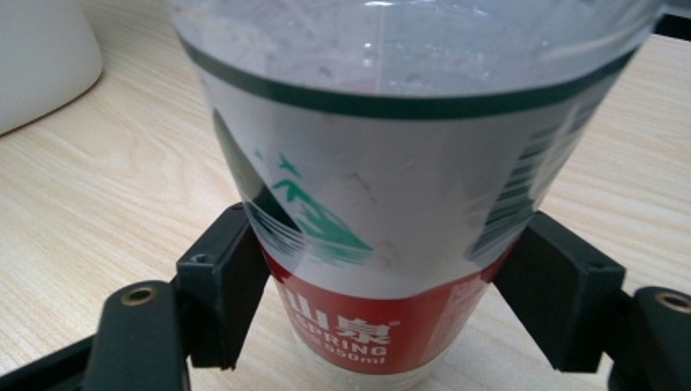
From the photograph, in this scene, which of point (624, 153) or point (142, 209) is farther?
point (624, 153)

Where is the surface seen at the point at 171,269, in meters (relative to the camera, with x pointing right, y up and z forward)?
(-0.077, -0.033, 0.157)

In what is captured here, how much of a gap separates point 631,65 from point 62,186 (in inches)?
15.70

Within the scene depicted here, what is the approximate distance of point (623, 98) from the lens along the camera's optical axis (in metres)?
0.248

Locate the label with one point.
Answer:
(367, 237)

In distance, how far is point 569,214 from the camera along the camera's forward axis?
18.2cm

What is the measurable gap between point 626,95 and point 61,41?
0.378 m

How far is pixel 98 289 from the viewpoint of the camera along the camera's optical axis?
0.151 meters

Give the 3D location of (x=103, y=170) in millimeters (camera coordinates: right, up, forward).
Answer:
(-134, 14, 195)

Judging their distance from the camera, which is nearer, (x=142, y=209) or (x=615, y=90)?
(x=142, y=209)

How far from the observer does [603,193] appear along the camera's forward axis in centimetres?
19.1

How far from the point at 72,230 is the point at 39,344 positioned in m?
0.055

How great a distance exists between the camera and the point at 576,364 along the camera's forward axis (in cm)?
7.2

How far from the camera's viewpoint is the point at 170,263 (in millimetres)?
159

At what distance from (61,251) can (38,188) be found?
1.95 inches

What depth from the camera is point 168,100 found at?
23.7 cm

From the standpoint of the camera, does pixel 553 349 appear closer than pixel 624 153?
Yes

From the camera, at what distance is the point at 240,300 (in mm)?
78
